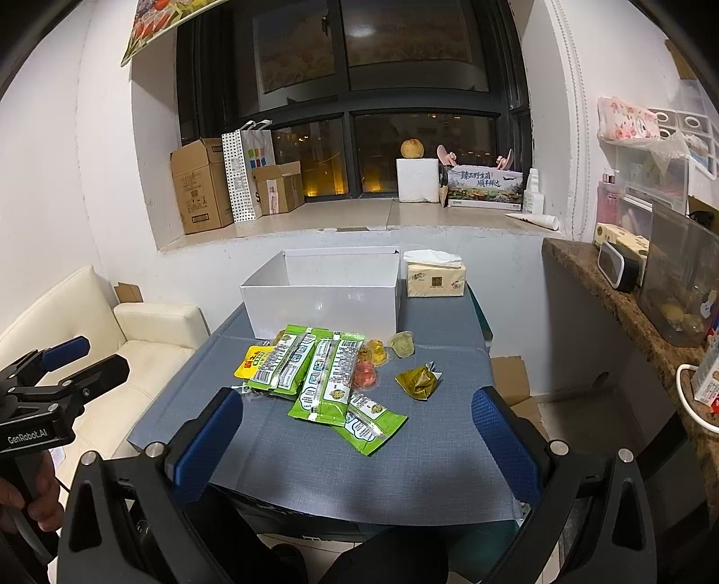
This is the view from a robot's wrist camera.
- How far from the camera would you say pixel (525, 254) is?
- 26.9 in
- How far does pixel (284, 497) lie from the point of view of this shot?
- 10.4 in
- how far away is pixel (133, 335) from the camera in this shot
- 42.1 in
- Please report the distance between the lens and pixel (377, 450).
- 12.5 in
- What distance separates pixel (296, 109) from the camera?
- 39.9 in
- Q: distance between pixel (377, 450) and pixel (395, 387)?
- 4.4 in
